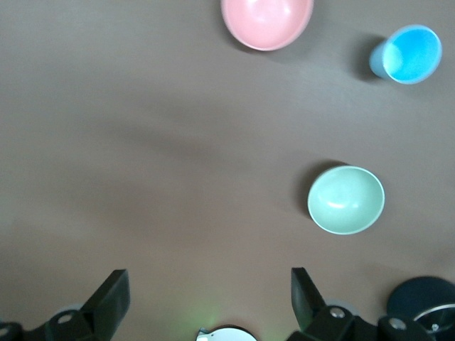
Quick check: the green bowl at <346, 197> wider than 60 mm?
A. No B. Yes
B
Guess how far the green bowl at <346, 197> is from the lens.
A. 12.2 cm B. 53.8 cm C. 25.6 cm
B
